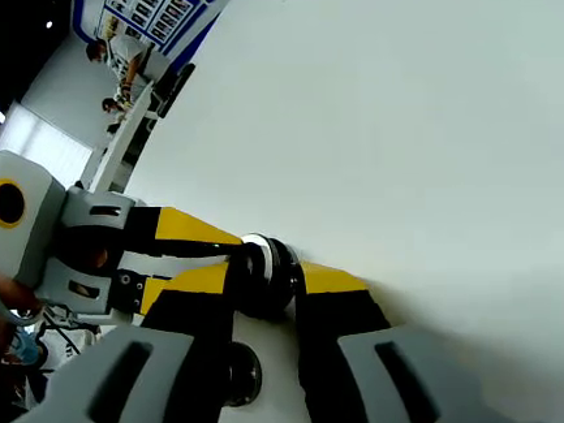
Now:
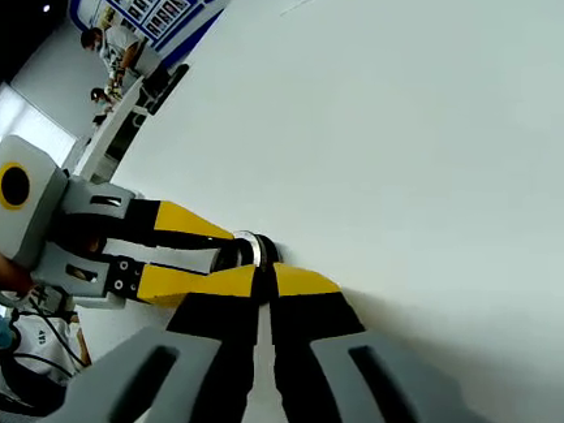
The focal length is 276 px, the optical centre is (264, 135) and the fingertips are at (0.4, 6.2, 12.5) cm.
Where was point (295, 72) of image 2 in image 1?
[299, 56]
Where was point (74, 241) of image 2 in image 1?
[78, 256]
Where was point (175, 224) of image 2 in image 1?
[177, 231]
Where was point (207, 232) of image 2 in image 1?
[213, 238]
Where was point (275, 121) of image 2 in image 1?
[282, 111]
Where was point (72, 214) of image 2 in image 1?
[72, 227]
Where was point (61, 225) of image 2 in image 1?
[62, 240]
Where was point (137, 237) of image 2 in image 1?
[140, 247]
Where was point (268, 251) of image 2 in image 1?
[281, 255]
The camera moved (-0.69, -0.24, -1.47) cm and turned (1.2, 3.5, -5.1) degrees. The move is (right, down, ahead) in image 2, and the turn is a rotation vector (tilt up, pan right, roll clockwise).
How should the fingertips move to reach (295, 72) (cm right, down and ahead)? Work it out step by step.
Same point in image 1: (299, 56)
Lens distortion: small
With the camera's turn undone = (299, 56) rotated by (-1.2, -3.5, 5.1) degrees = (288, 65)
Disparity in x = 288 - 295 = -7 px, too small to triangulate
Depth ≈ 26.6 cm
Right of the camera = (x - centre x) × depth / focal length = (295 - 264) × 26.6 / 276 = 3.0 cm
Down from the camera = (y - centre y) × depth / focal length = (72 - 135) × 26.6 / 276 = -6.1 cm
From the fingertips = (right, down, depth) - fingertips = (3.0, -6.1, 26.6) - (0.4, 6.2, 12.5) = (2.6, -12.3, 14.1) cm
Between the fingers? no
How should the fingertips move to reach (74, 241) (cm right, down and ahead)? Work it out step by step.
Same point in image 1: (78, 256)
Lens distortion: too large to triangulate
Depth ≈ 14.9 cm
Right of the camera ≈ -13.3 cm
Down from the camera ≈ 7.4 cm
From the fingertips = (right, down, depth) - fingertips = (-13.3, 7.4, 14.9) - (0.4, 6.2, 12.5) = (-13.7, 1.2, 2.4) cm
Between the fingers? no
